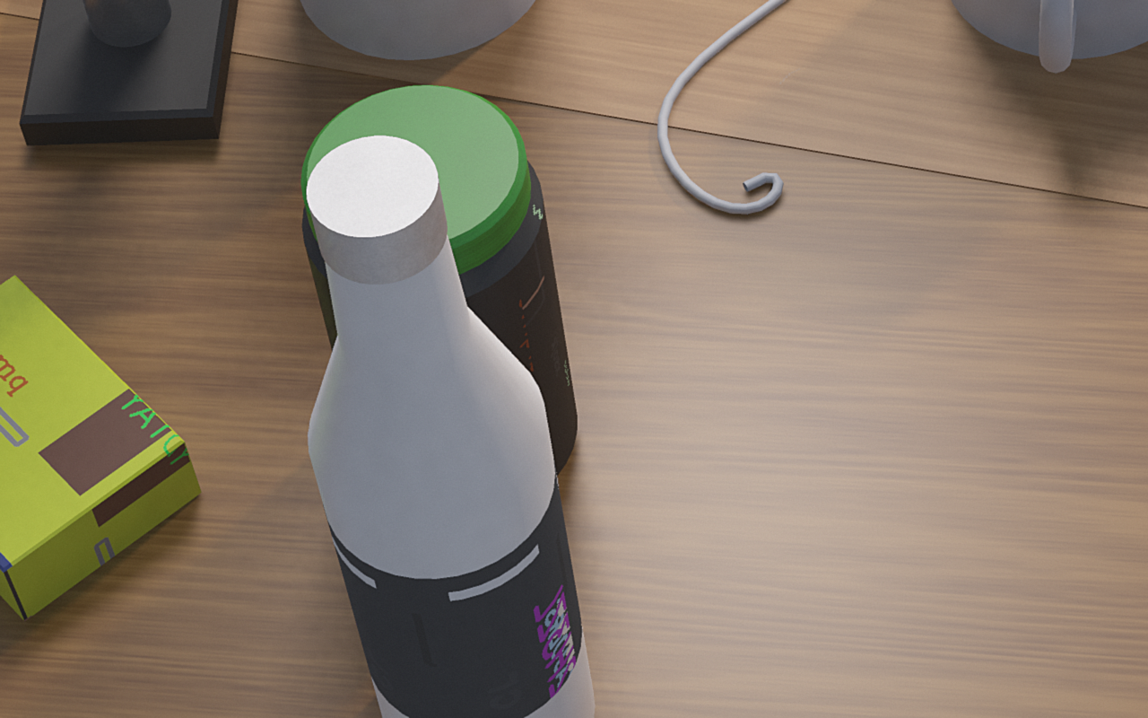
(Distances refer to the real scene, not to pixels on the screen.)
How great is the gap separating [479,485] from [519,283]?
108 millimetres

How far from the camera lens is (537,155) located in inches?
39.69

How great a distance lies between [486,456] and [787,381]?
0.212 meters

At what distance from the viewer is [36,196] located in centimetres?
101.8

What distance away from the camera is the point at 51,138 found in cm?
102.5

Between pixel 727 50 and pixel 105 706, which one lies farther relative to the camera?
pixel 727 50

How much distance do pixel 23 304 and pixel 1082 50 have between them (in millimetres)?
350

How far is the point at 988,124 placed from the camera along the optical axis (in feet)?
3.270

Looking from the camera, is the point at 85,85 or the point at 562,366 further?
the point at 85,85

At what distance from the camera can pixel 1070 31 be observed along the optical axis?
3.124ft

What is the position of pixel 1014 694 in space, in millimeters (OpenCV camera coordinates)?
(124, 94, 869)

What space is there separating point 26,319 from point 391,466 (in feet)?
0.794

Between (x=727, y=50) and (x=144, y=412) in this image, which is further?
(x=727, y=50)

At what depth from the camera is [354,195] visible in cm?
69.8

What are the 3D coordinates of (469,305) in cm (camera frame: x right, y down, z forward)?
(-2.8, -1.4, 83.9)

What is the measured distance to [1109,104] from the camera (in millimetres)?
997

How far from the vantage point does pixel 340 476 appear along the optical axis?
757 millimetres
